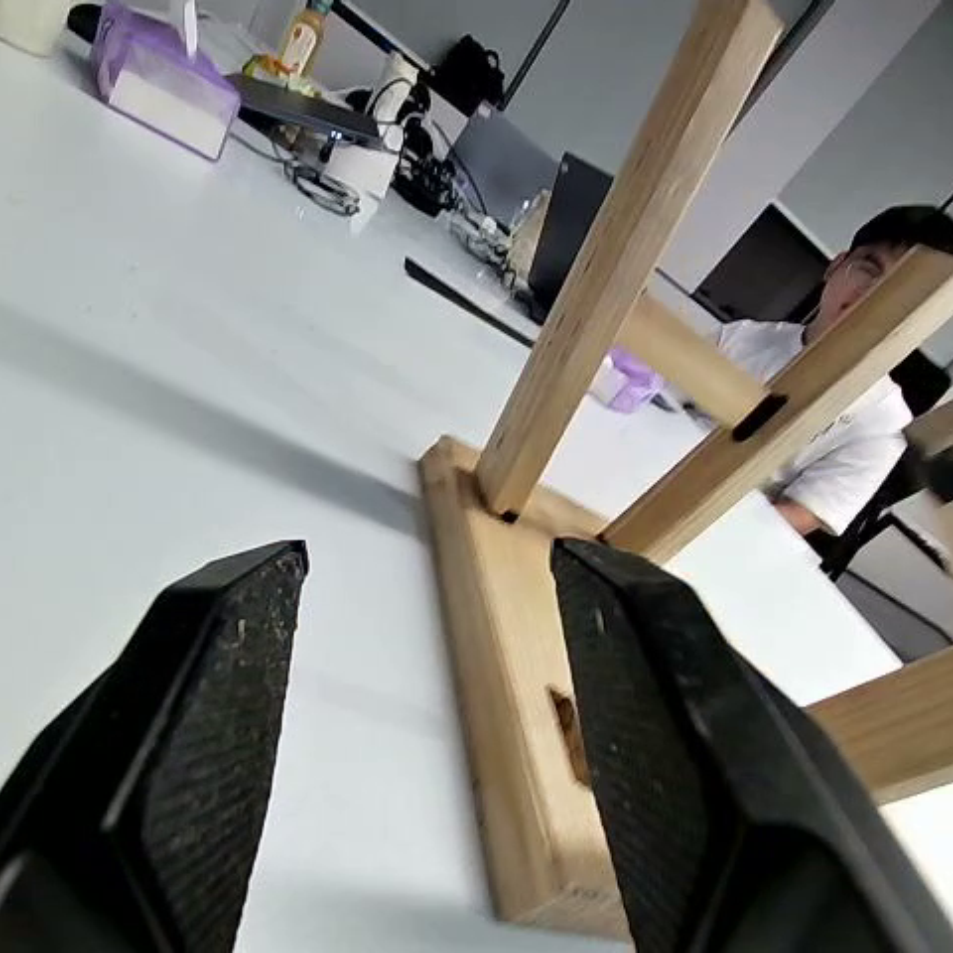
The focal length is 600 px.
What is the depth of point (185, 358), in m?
0.278
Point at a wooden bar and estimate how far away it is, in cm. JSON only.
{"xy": [731, 38], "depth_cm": 20.6}
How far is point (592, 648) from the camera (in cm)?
8.3
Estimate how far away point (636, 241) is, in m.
0.239
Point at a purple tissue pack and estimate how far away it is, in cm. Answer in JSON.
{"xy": [165, 90], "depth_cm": 50.0}
